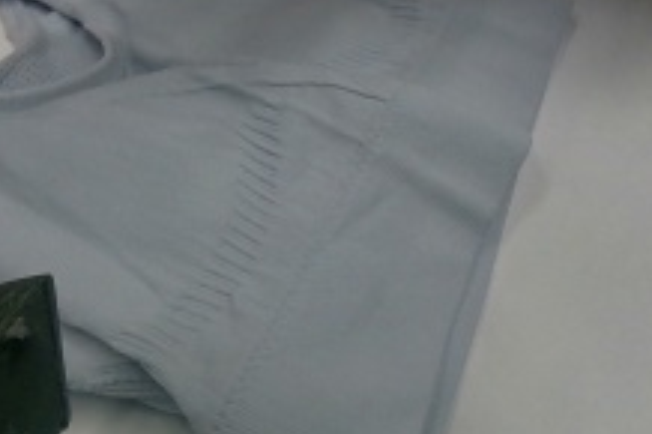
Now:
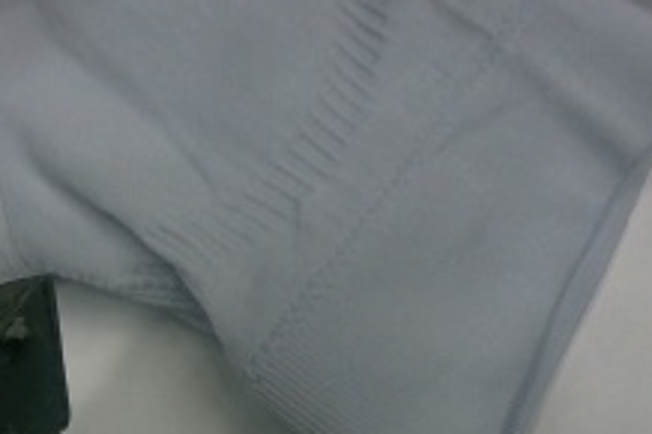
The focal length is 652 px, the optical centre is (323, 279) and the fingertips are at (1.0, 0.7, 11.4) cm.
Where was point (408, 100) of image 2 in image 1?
[304, 201]
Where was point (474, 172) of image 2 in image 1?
[365, 250]
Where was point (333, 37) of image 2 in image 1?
[237, 160]
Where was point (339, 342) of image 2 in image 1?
[280, 400]
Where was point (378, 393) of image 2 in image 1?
out of view
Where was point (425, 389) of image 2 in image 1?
[354, 424]
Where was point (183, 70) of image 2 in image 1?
[120, 202]
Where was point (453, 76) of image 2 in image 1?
[337, 178]
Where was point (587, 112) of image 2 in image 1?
[445, 191]
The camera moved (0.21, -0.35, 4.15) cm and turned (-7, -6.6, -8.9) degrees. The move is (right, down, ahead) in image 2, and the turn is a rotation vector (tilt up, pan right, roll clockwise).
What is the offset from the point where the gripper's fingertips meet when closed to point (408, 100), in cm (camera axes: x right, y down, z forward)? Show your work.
Match in image 1: (304, 201)
Lens distortion: small
Corrected for the turn = (304, 201) rotated by (7, 6.6, 8.9) degrees = (398, 122)
Parallax in y = 122 − 100 = 22 px
Pixels from centre = 122 − 279 = -157 px
Depth = (focal length × move down − pixels from centre × move ahead) ÷ parallax = (652 × (-0.35) − (-157) × 4.15) ÷ 22 = (-228.2 − (-651.55)) ÷ 22 = 423.35 ÷ 22 = 19.2 cm
Right of the camera = (x − centre x) × depth ÷ focal length = (408 − 323) × 19.2 ÷ 652 = 2.5 cm
Down from the camera = (y − centre y) × depth ÷ focal length = (100 − 279) × 19.2 ÷ 652 = -5.3 cm
From the fingertips = (right, down, depth) − fingertips = (2.5, -5.3, 19.2) − (1.0, 0.7, 11.4) = (1.5, -6.0, 7.8) cm
Is that point where the fingertips would close? no
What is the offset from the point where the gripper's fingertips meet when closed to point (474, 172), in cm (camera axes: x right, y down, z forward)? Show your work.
Match in image 1: (365, 250)
Lens distortion: small
Corrected for the turn = (365, 250) rotated by (7, 6.6, 8.9) degrees = (453, 182)
Parallax in x = 453 − 474 = -21 px
Pixels from centre = 453 − 323 = 130 px
Depth = (focal length × move right − pixels from centre × move ahead) ÷ parallax = (652 × 0.21 − 130 × 4.15) ÷ (-21) = (136.92 − 539.5) ÷ (-21) = -402.58 ÷ (-21) = 19.2 cm
Right of the camera = (x − centre x) × depth ÷ focal length = (474 − 323) × 19.2 ÷ 652 = 4.4 cm
Down from the camera = (y − centre y) × depth ÷ focal length = (172 − 279) × 19.2 ÷ 652 = -3.2 cm
From the fingertips = (right, down, depth) − fingertips = (4.4, -3.2, 19.2) − (1.0, 0.7, 11.4) = (3.4, -3.9, 7.8) cm
Is that point where the fingertips would close? no
